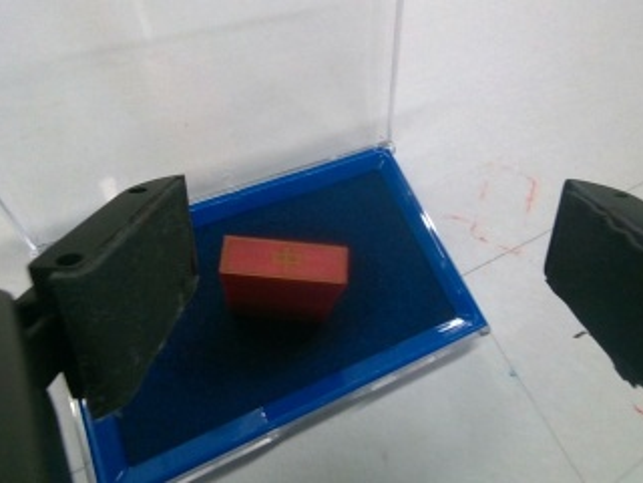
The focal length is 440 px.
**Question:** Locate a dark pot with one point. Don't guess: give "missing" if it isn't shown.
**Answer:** missing

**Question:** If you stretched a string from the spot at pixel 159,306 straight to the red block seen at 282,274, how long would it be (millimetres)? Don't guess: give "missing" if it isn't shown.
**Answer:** roughly 44 mm

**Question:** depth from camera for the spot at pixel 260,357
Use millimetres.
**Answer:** roughly 144 mm

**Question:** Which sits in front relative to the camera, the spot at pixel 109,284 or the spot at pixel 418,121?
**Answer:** the spot at pixel 109,284

